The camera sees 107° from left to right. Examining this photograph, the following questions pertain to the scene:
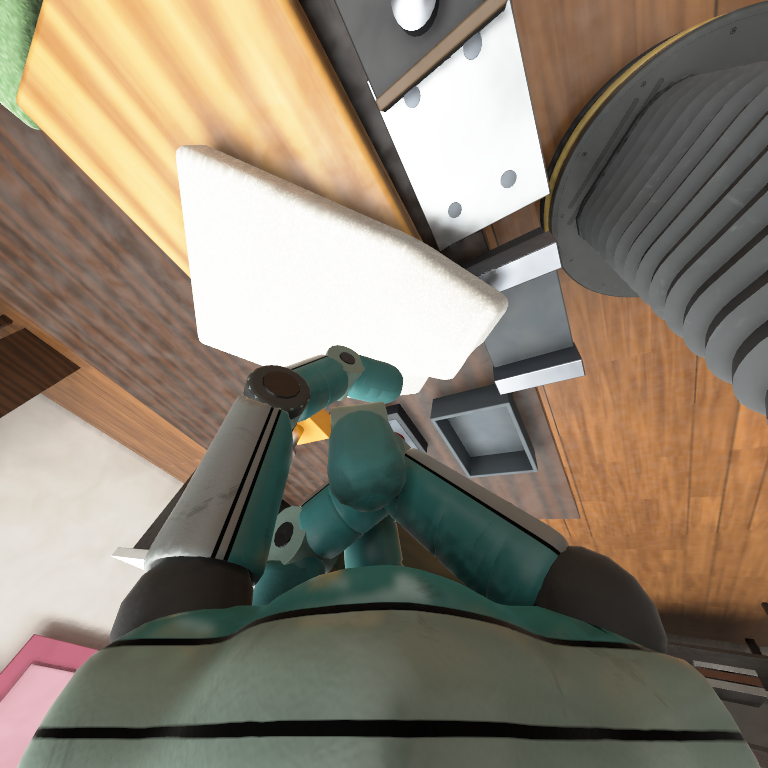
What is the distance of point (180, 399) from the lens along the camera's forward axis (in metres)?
0.78

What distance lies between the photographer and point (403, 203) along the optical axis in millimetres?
353

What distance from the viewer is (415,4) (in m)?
0.22

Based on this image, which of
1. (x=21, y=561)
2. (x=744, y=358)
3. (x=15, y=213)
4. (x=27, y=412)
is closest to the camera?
(x=744, y=358)

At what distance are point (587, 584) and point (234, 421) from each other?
0.243 feet

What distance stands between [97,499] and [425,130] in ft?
13.84

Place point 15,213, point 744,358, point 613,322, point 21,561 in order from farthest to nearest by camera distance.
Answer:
point 21,561 → point 613,322 → point 15,213 → point 744,358

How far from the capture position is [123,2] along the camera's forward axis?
0.789 feet

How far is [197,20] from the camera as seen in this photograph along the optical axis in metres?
0.24

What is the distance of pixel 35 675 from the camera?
2248 mm

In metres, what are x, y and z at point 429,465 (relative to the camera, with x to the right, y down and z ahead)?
(0.011, 0.020, 0.070)

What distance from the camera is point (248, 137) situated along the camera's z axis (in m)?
0.29

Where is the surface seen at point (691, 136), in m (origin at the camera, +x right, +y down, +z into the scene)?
(0.487, -0.392, 0.450)

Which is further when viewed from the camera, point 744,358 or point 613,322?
point 613,322

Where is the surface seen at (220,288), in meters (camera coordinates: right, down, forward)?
(-0.200, -0.117, 0.347)

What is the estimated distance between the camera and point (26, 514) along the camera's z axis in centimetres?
251.8

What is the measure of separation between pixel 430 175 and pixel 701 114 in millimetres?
491

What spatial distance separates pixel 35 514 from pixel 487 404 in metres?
4.08

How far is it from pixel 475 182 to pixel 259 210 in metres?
0.23

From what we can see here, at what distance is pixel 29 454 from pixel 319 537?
164.19 inches

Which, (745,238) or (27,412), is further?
(27,412)

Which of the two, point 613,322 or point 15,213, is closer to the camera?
point 15,213

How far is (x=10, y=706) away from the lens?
2127 millimetres
